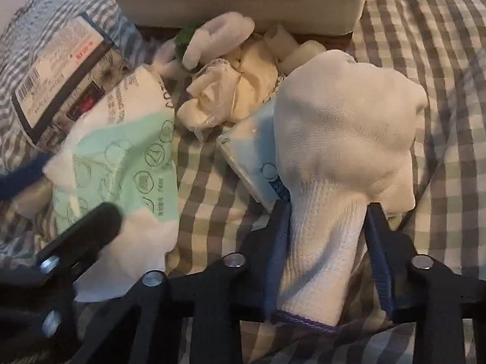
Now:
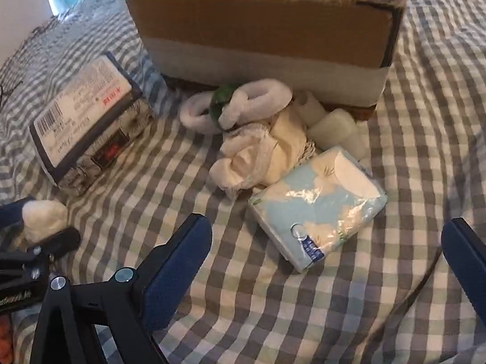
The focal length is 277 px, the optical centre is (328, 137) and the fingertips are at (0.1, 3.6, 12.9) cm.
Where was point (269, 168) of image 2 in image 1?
[235, 103]
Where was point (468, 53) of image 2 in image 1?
out of view
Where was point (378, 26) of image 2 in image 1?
out of view
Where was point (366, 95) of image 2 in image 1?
[339, 22]
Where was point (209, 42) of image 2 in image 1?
out of view
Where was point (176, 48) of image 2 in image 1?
out of view
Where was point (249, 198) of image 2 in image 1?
[217, 137]
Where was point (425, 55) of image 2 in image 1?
out of view
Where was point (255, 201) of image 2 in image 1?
[223, 140]
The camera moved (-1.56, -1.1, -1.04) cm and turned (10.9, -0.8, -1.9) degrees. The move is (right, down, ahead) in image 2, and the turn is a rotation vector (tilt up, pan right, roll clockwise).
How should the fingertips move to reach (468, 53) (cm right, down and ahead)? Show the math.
Same point in image 1: out of view, so can't triangulate
Estimated depth ≈ 26.7 cm
Right of the camera ≈ 15.5 cm
Down from the camera ≈ -9.2 cm
Offset = (right, down, depth) - fingertips = (15.5, -9.2, 26.7) - (0.1, 3.6, 12.9) = (15.4, -12.8, 13.8) cm
Between the fingers? no
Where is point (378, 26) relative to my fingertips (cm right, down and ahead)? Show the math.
Same point in image 1: out of view, so can't triangulate
Estimated depth ≈ 15.1 cm
Right of the camera ≈ 3.0 cm
Down from the camera ≈ -6.5 cm
Offset = (right, down, depth) - fingertips = (3.0, -6.5, 15.1) - (0.1, 3.6, 12.9) = (2.9, -10.1, 2.2) cm
Between the fingers? no
